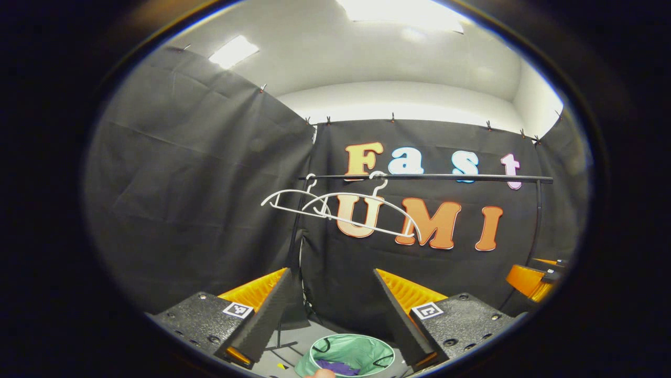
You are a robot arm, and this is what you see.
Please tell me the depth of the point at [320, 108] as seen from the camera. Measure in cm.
Approximately 224.4 centimetres.
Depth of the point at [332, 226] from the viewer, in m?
Approximately 1.073 metres.
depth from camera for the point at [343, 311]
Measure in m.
Approximately 0.833 metres.
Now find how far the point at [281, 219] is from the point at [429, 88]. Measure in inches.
Approximately 98.2 inches.
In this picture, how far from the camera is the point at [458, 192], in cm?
Approximately 74.2 centimetres.
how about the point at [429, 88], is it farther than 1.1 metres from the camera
Yes.
